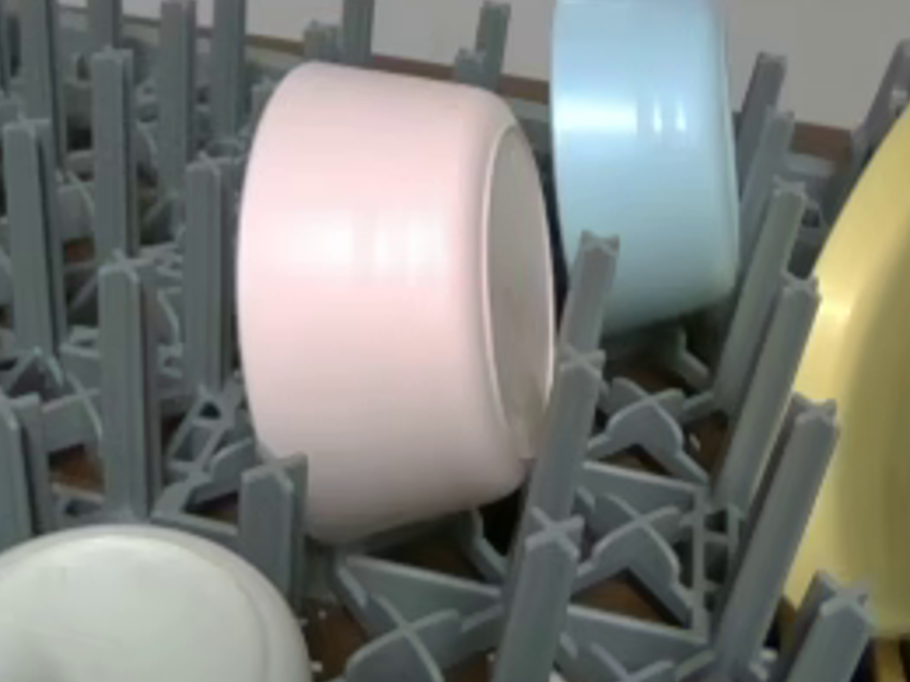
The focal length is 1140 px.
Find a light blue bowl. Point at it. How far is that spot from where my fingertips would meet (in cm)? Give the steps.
Where the fingertips would meet: pixel (456, 648), depth ~ 9.5 cm
Light blue bowl: pixel (642, 92), depth ~ 31.7 cm
Forward = object depth - fingertip depth = 31.7 - 9.5 = 22.2 cm
Right of the fingertips ~ 5.0 cm
Down from the fingertips ~ -7.7 cm
Distance = sqrt(forward**2 + right**2 + down**2) = sqrt(22.2**2 + 5.0**2 + (-7.7)**2) = 24.0 cm
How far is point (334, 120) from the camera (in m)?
0.25
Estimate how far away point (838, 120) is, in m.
0.61
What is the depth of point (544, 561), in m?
0.20
